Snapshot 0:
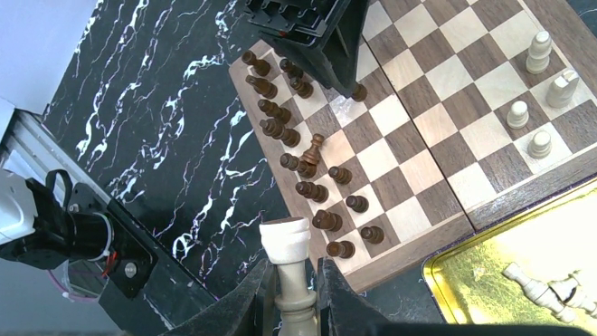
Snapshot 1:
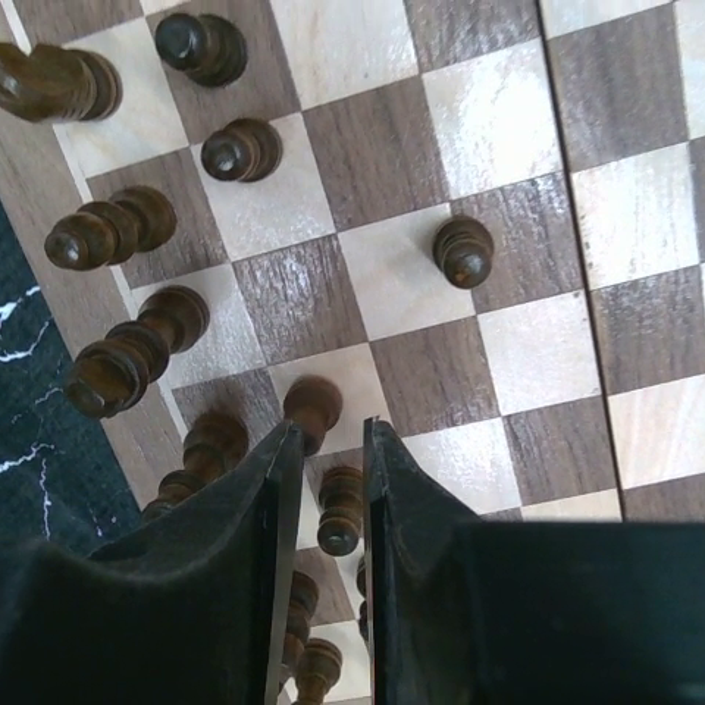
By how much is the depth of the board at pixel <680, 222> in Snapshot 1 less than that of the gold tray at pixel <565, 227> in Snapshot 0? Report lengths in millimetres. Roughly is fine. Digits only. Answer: 147
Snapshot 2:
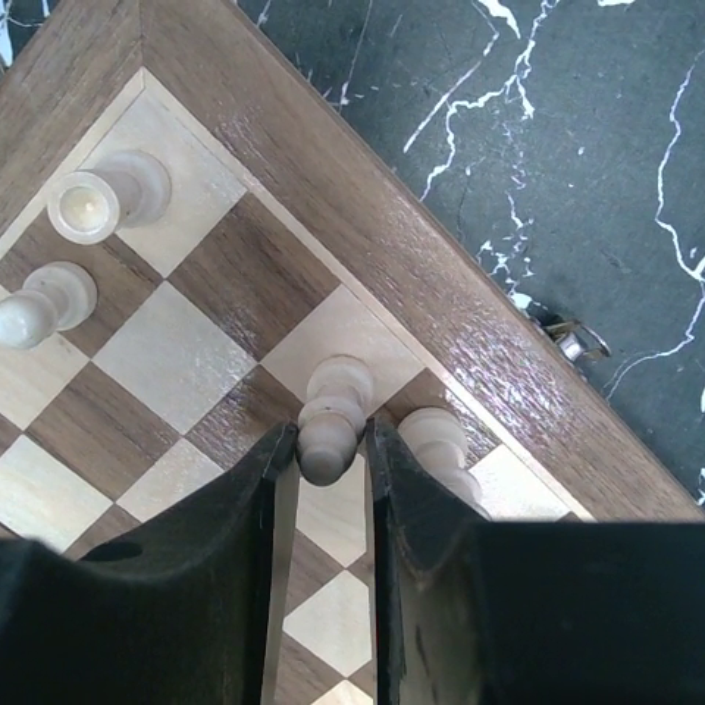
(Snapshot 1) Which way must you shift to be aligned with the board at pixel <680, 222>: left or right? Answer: right
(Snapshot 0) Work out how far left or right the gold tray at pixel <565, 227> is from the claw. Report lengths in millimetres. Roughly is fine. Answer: right 204
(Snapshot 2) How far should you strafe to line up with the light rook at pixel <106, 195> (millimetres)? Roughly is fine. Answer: left 39
